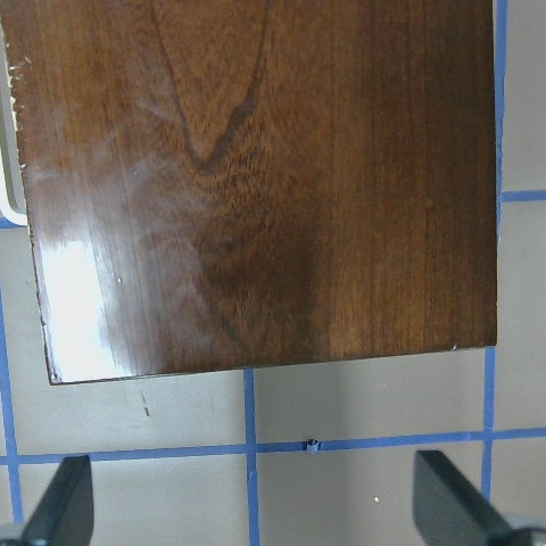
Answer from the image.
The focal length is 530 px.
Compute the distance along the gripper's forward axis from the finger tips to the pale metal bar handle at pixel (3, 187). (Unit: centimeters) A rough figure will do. 18cm
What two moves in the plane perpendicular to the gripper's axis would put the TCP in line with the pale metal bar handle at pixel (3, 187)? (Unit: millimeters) Left 142mm and up 93mm
